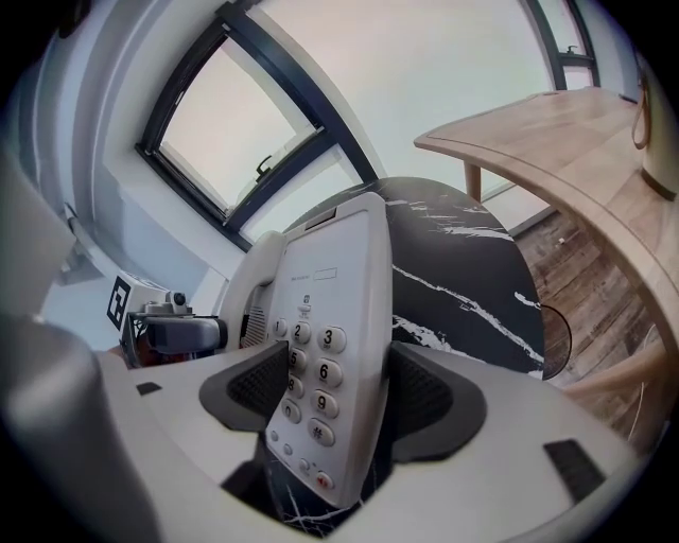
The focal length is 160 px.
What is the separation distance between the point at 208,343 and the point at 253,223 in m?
1.049

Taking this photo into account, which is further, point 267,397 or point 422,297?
point 422,297

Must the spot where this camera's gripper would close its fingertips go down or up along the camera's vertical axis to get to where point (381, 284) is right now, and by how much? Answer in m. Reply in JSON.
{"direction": "up", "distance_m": 0.044}

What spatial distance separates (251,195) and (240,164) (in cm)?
19.6

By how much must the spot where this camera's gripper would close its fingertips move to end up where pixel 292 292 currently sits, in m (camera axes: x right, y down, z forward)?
(-0.028, -0.036, 0.006)

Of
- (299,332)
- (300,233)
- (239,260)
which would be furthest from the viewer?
(239,260)

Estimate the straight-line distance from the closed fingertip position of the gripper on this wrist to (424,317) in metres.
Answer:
0.094

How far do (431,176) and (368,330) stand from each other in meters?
1.044

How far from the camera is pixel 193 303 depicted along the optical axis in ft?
1.915

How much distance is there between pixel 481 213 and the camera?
0.521ft

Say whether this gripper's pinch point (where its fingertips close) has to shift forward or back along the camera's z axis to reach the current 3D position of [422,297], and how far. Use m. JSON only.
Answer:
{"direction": "forward", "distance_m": 0.047}

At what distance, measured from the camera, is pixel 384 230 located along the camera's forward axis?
0.095 metres

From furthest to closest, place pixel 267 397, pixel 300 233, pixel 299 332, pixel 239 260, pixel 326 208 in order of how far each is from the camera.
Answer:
pixel 239 260
pixel 326 208
pixel 300 233
pixel 299 332
pixel 267 397

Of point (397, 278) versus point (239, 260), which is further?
point (239, 260)

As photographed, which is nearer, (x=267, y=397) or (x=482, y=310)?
(x=267, y=397)

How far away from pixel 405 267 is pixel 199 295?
2.920 feet

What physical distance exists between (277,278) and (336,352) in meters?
0.077

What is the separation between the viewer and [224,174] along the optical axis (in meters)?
0.750

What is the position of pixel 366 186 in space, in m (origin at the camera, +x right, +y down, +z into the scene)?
(0.069, -0.225, 0.407)

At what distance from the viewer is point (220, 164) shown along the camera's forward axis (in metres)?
0.706

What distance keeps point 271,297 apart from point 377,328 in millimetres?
89

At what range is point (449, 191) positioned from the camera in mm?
213

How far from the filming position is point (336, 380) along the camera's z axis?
7.4 centimetres

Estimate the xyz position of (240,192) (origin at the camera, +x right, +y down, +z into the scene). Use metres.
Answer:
(-0.625, -0.471, 0.847)

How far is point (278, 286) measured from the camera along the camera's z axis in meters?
0.122

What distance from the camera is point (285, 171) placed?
72.5cm

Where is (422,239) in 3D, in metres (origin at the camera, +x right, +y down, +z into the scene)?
(0.107, -0.038, 0.195)
